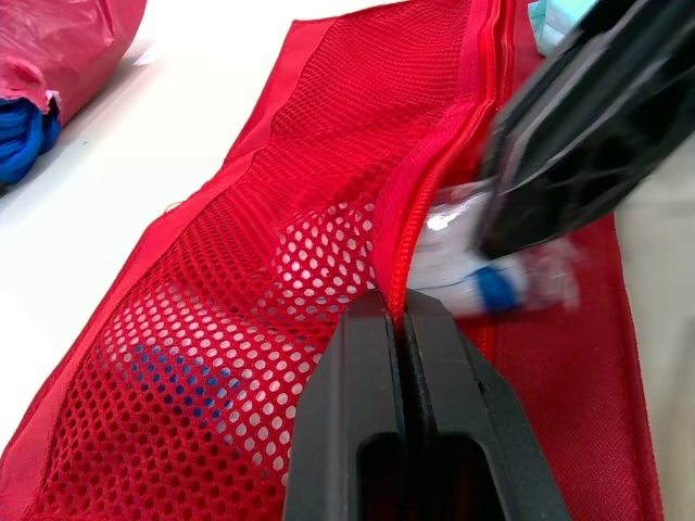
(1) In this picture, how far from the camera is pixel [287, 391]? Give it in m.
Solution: 0.099 meters
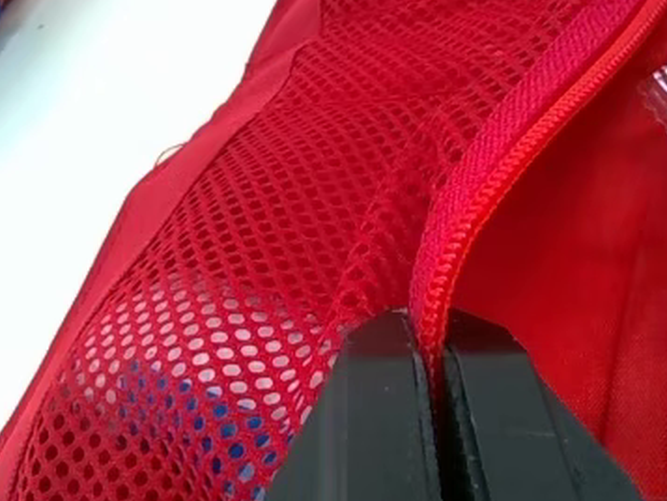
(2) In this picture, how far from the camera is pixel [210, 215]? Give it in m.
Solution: 0.138 meters
